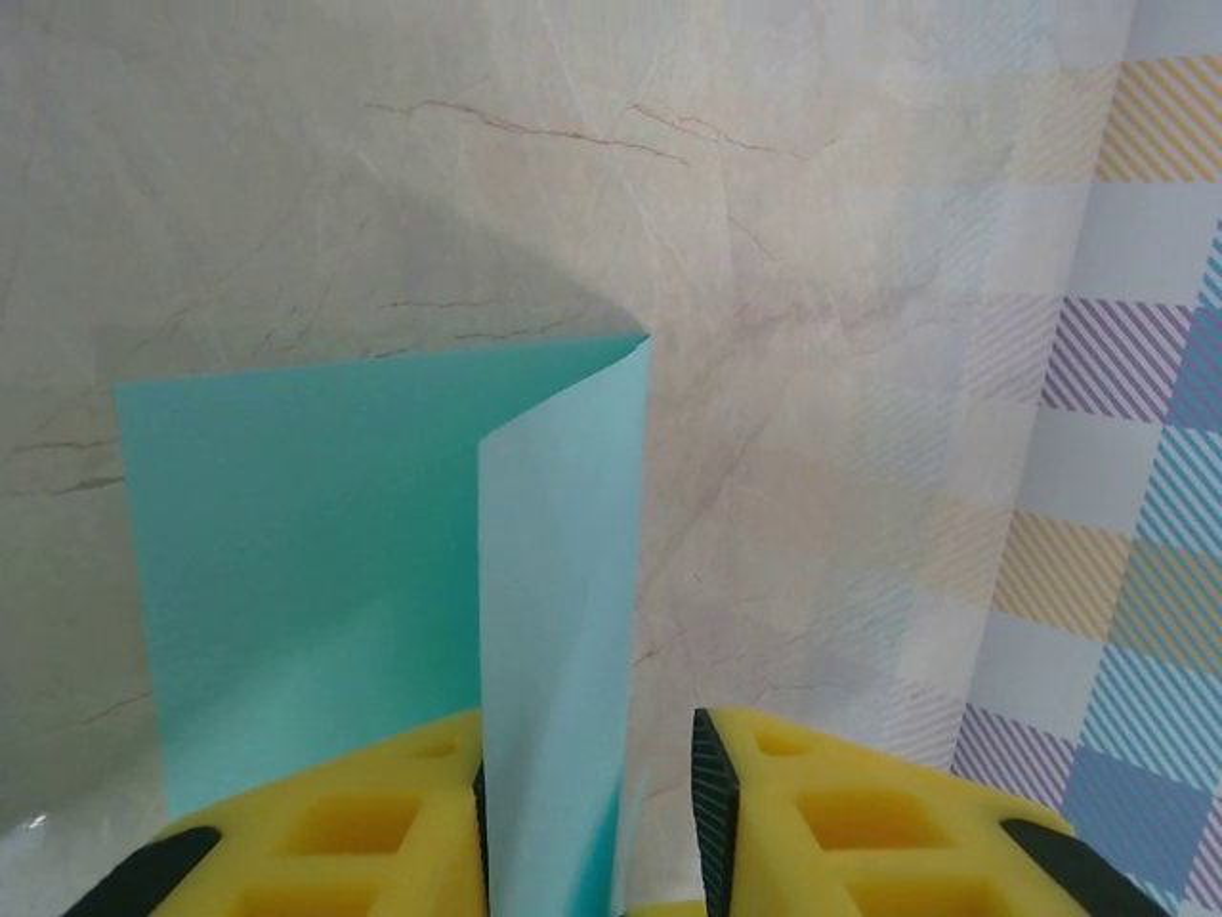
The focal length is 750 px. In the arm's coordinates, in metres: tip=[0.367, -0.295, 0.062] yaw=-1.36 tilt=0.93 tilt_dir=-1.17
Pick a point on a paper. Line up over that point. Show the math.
Paper: at (308, 514)
Where the gripper would land: (394, 640)
Error right in the image ≈ -0.012 m
Error up in the image ≈ 0.025 m
Image right, in the arm's axes = (cos(yaw), sin(yaw)) = (cos(-1.36), sin(-1.36)) = (0.209, -0.978)
Image up, in the arm's axes = (-sin(yaw), cos(yaw)) = (0.978, 0.209)
Move = error right × image right + error up × image up = -0.012 × (0.209, -0.978) + 0.025 × (0.978, 0.209) = (0.022, 0.017) m
New position = tip + move = (0.367, -0.295) + (0.022, 0.017) = (0.389, -0.278) m
Length of the move = √(0.022² + 0.017²) = 0.028 m
Lined up before the move (within 0.02 m)? 0.028 ≥ 0.02, so no
